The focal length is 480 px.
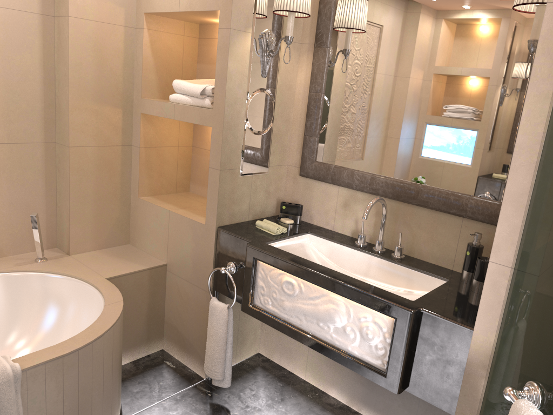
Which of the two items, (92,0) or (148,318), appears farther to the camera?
(148,318)

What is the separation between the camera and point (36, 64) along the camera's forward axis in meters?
2.42

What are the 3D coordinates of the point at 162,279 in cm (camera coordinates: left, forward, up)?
(63, 267, -40)

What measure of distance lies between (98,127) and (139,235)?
665 millimetres

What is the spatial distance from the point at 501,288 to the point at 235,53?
1521mm

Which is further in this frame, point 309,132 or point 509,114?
point 309,132

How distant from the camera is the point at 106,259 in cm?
264

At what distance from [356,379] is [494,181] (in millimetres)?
1186

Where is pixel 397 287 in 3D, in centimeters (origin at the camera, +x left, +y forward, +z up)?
(-53, 211, -35)

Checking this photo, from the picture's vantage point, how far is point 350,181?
7.68 feet

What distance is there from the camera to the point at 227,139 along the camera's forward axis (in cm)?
227

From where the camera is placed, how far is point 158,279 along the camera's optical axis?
2.65m

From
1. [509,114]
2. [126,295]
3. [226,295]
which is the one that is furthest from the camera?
[126,295]

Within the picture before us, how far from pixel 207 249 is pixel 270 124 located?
72 cm

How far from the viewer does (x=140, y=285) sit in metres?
2.57

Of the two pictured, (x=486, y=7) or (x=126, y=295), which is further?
(x=126, y=295)

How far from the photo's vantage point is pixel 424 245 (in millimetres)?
2166

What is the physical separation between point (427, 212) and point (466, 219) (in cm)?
17

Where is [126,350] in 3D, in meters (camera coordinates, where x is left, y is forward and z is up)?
(0.82, 2.60, -0.78)

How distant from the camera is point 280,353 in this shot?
275cm

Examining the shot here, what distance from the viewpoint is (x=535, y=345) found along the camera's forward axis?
2.64 m

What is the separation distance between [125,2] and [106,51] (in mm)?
279

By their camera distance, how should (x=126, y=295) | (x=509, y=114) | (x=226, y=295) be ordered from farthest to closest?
(x=126, y=295), (x=226, y=295), (x=509, y=114)
